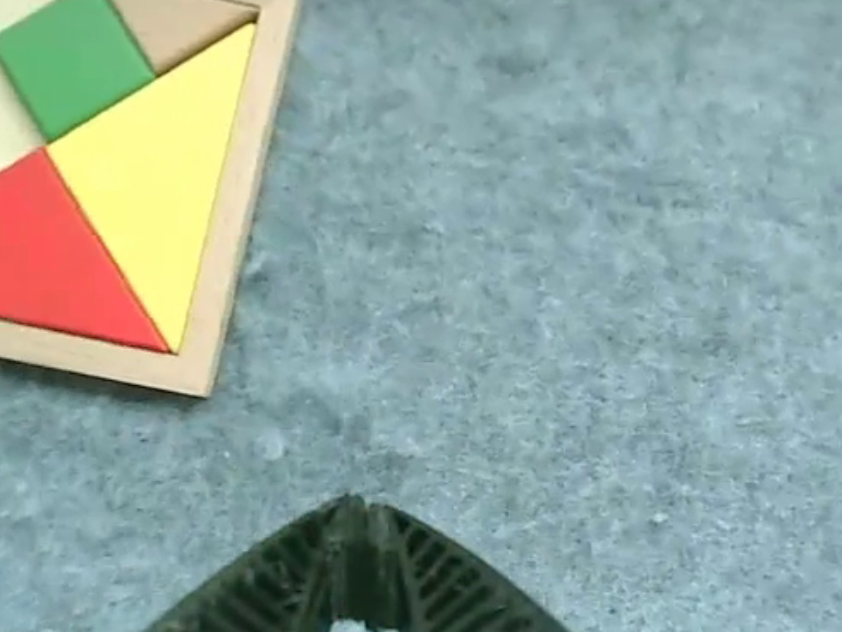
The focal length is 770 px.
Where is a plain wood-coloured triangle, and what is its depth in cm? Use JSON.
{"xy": [170, 21], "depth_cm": 22.1}
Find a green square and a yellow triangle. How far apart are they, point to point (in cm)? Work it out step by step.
Green square: at (73, 59), depth ~ 21.8 cm
Yellow triangle: at (141, 167), depth ~ 21.7 cm
Difference in the image plane ~ 3.6 cm
Depth difference = 21.8 - 21.7 = 0.1 cm
Straight-line distance = sqrt(difference in the image plane**2 + depth difference**2) = sqrt(3.6**2 + 0.1**2) = 3.6 cm
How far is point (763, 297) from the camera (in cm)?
22.8
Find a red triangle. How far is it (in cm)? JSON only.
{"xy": [11, 251], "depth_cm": 21.5}
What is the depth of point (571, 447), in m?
0.22
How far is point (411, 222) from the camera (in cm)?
22.8
